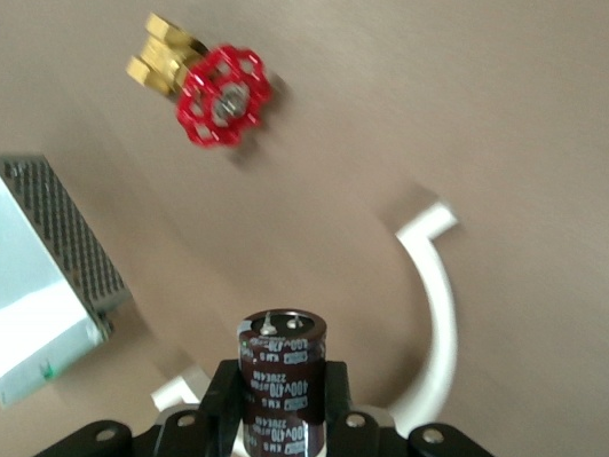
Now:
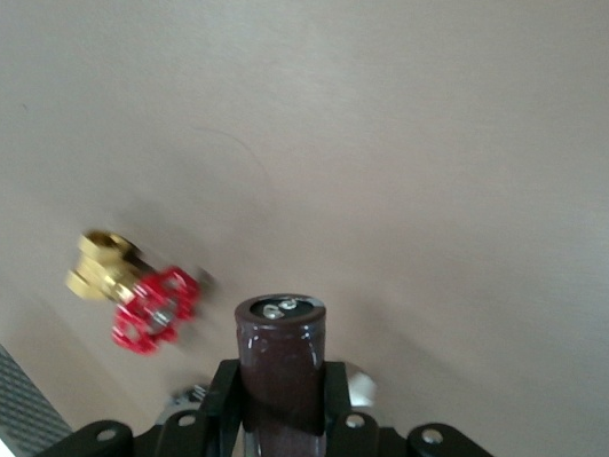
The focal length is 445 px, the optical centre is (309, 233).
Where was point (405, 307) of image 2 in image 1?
[503, 129]
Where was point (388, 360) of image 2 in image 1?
[473, 191]
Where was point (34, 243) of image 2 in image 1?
[93, 39]
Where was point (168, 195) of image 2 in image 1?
out of view
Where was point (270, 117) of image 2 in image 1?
out of view
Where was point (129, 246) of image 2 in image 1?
[197, 40]
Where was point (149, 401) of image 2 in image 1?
[194, 226]
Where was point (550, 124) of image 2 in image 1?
out of view
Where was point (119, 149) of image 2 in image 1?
out of view
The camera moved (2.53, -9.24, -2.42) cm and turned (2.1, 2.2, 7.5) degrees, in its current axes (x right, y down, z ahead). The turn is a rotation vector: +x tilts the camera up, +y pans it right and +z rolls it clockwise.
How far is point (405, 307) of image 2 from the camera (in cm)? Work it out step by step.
Same point in image 1: (503, 129)
Lens distortion: small
Without the rotation = (503, 129) rotated by (-2.1, -2.2, -7.5) degrees = (468, 125)
Parallax in y = 125 − 307 = -182 px
Pixels from centre = 125 − 233 = -108 px
Depth = (focal length × move down − pixels from centre × move ahead) / parallax = (445 × (-9.24) − (-108) × (-2.42)) / (-182) = (-4111.8 − 261.36) / (-182) = -4373.16 / (-182) = 24.0 cm
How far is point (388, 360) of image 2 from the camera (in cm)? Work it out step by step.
Same point in image 1: (473, 191)
Lens distortion: small
Without the rotation = (473, 191) rotated by (-2.1, -2.2, -7.5) degrees = (448, 188)
Parallax in y = 188 − 360 = -172 px
Pixels from centre = 188 − 233 = -45 px
Depth = (focal length × move down − pixels from centre × move ahead) / parallax = (445 × (-9.24) − (-45) × (-2.42)) / (-172) = (-4111.8 − 108.9) / (-172) = -4220.7 / (-172) = 24.5 cm
